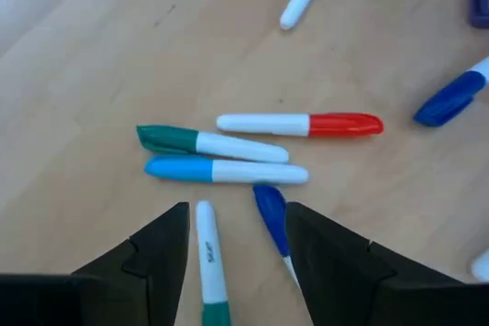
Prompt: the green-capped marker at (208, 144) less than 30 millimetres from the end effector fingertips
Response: No.

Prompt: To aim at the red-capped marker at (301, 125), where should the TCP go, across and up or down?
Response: 44 millimetres right, then 19 millimetres up.

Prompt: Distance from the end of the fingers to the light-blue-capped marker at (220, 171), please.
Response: ~54 millimetres.

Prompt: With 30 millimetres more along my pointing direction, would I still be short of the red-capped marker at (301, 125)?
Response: Yes.

